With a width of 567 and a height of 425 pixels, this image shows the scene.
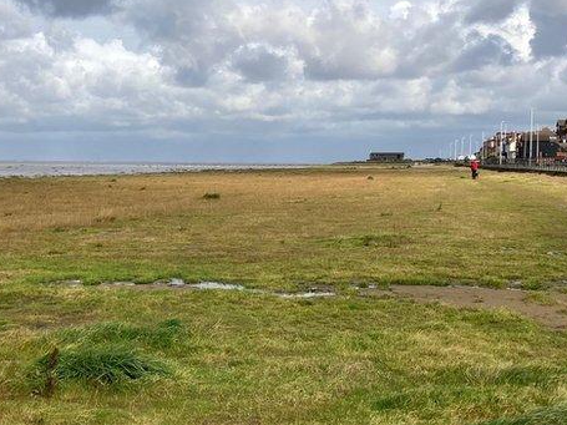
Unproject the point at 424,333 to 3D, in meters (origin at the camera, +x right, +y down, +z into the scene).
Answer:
(1.82, 1.57, 10.12)

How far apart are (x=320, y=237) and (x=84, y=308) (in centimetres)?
1269

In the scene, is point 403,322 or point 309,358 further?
point 403,322

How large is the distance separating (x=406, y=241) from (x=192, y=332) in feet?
43.4

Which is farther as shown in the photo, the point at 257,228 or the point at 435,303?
the point at 257,228

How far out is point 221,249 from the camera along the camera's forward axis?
2081cm

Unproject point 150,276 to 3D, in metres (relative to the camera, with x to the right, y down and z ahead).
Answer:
(-2.77, 1.32, 15.81)

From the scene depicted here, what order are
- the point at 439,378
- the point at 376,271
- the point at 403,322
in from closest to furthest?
the point at 439,378 → the point at 403,322 → the point at 376,271

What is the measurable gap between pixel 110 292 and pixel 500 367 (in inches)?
294

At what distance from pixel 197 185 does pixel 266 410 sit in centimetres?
6578

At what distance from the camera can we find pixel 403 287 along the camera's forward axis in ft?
47.9

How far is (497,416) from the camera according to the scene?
6.81m

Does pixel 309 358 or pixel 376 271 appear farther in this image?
pixel 376 271

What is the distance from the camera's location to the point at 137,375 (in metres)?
7.61

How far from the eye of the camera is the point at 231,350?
905 cm

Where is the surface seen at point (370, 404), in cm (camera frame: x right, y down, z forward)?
(79, 176, 710)

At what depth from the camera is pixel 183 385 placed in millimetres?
7586

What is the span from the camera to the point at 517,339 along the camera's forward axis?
9969 millimetres

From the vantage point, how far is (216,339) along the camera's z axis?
31.3 ft

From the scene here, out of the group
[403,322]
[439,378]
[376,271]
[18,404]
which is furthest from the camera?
[376,271]

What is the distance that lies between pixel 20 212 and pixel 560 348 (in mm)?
30684

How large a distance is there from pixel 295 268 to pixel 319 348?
7.74 m

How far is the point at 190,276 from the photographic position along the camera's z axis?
1595 cm
